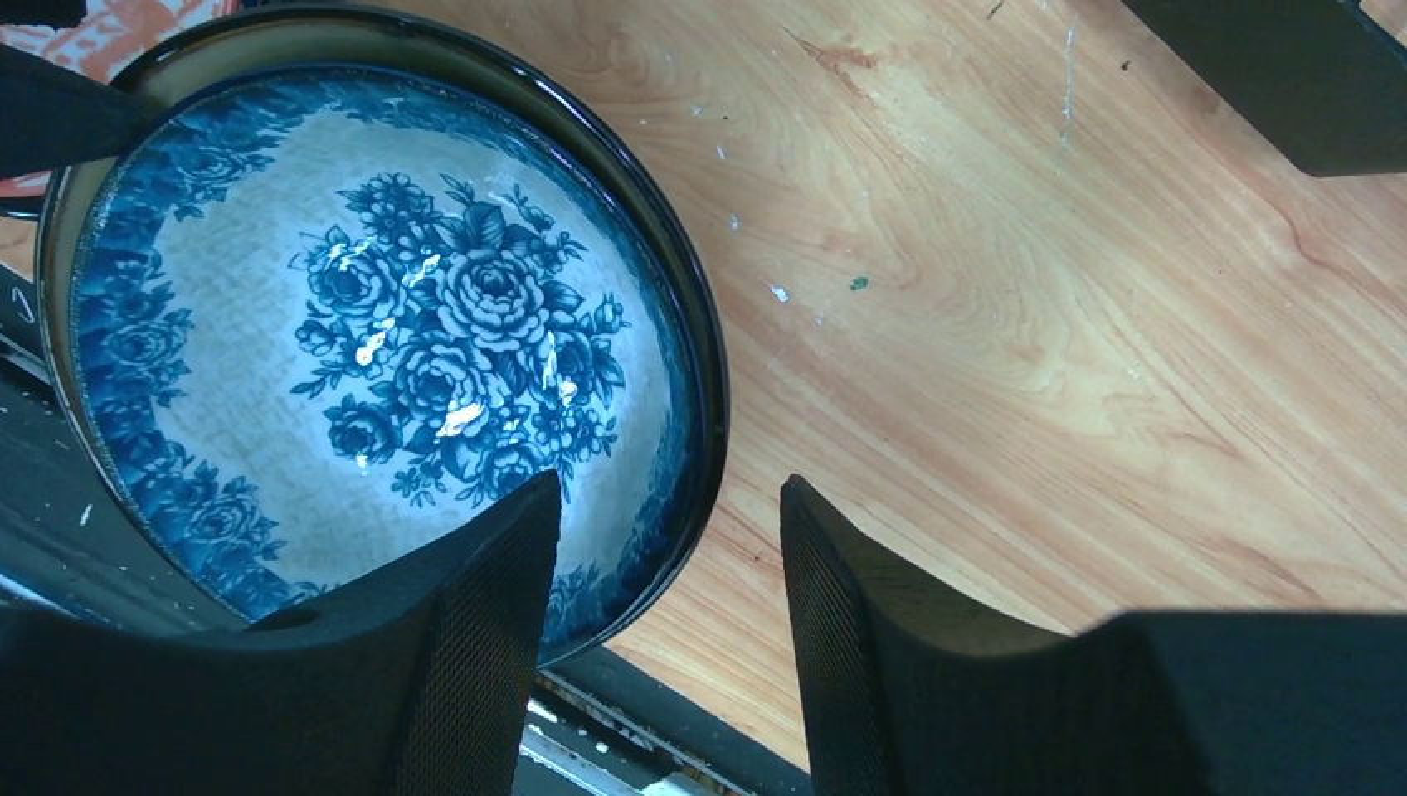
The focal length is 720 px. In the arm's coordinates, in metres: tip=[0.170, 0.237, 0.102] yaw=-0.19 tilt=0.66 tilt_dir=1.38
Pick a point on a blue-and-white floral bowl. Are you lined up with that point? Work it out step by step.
Blue-and-white floral bowl: at (379, 305)
Spot straight below the gripper: (668, 487)
Offset right in the picture ≈ -0.066 m
Offset up in the picture ≈ 0.036 m
Picture right, in the arm's axes = (cos(yaw), sin(yaw)) = (cos(-0.19), sin(-0.19)) = (0.982, -0.189)
Picture up, in the arm's axes = (-sin(yaw), cos(yaw)) = (0.189, 0.982)
Move = offset right × picture right + offset up × picture up = -0.066 × (0.982, -0.189) + 0.036 × (0.189, 0.982) = (-0.058, 0.048) m
Target = tip + move = (0.170, 0.237) + (-0.058, 0.048) = (0.112, 0.285) m
Distance to move = √((-0.058)² + 0.048²) = 0.075 m
Lined up (within 0.02 m)? 0.075 ≥ 0.02, so no
